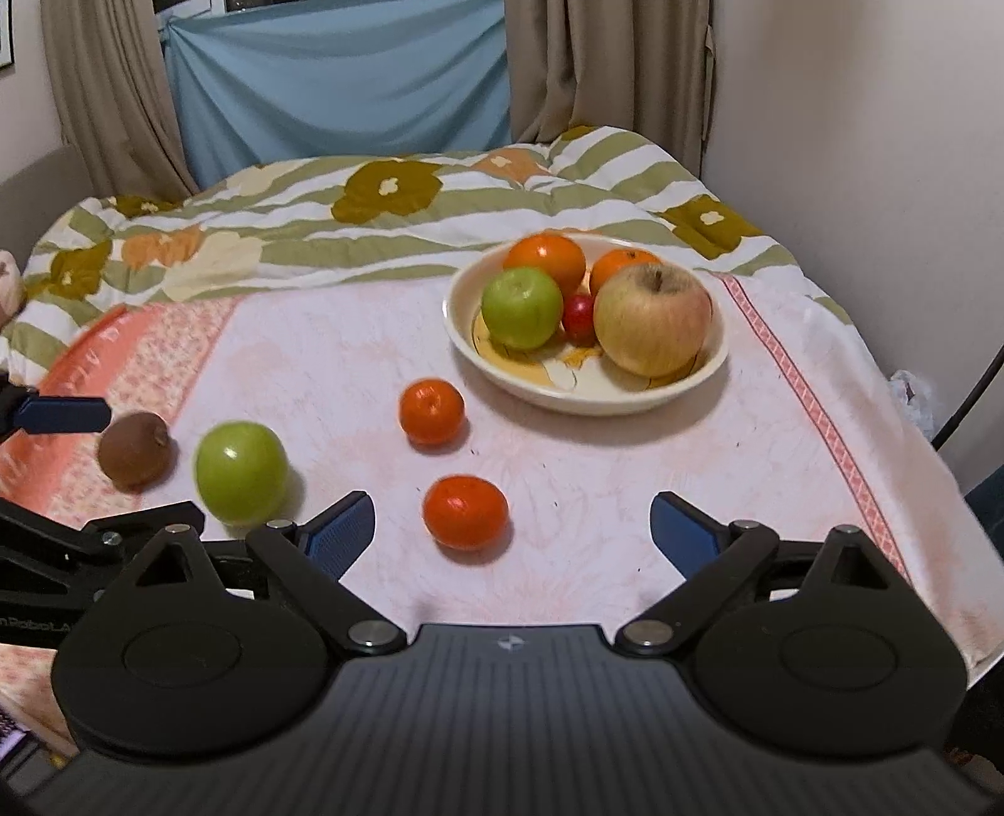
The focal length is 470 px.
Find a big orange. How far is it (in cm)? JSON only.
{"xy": [552, 253], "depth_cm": 32.6}
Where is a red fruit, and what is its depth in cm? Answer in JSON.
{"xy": [576, 318], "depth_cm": 30.7}
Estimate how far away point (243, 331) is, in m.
0.350
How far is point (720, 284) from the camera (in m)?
0.388
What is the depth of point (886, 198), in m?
0.647
